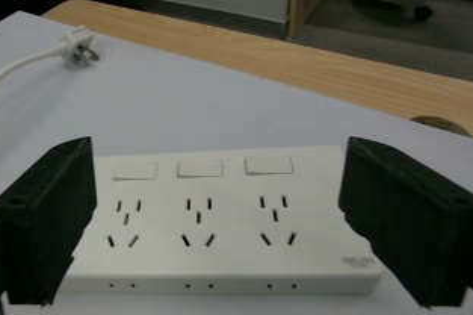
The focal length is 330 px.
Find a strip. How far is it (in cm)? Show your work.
Position in the image: (224, 217)
Opposite edges: (220, 152), (220, 293)
Size in pixels = 293 - 152 = 141 px
True size: about 8.6 cm
Depth = focal length * true size / size in pixels = 330 * 8.6 / 141 = 20.1 cm
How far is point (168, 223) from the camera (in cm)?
19.2
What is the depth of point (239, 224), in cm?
18.5
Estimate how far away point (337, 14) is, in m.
1.536
